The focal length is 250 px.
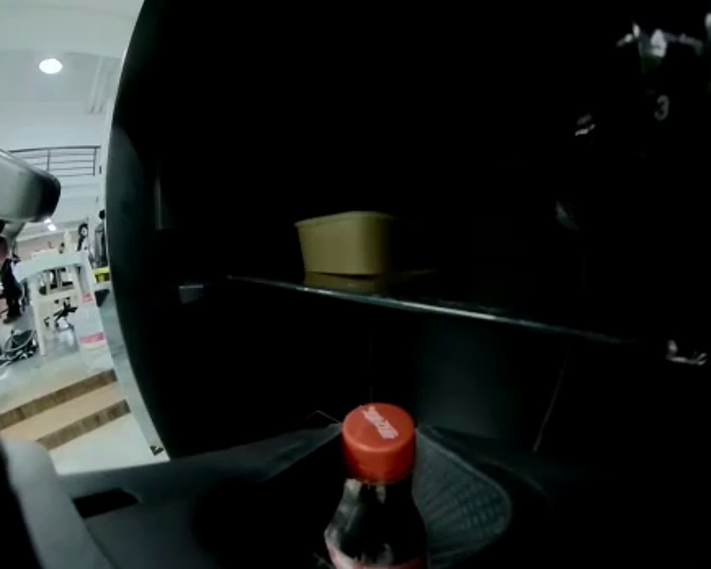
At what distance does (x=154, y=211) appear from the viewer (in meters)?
0.177

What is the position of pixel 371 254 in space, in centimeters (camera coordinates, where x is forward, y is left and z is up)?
(19.0, -1.2, 2.3)

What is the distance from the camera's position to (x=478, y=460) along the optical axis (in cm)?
5.7

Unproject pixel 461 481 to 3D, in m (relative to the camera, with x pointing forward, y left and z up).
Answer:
(0.057, -0.031, -0.059)

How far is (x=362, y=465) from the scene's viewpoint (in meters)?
0.086

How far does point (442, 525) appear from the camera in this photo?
6.0 cm

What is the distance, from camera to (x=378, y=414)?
0.324 feet

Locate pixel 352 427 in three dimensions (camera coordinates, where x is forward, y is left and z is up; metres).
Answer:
(0.095, 0.002, -0.060)

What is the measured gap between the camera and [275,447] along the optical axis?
72 mm

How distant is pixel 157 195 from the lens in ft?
0.573

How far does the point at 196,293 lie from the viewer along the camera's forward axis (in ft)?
0.666

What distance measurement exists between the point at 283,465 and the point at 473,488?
0.182 feet

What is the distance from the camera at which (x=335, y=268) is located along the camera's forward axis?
8.24 inches
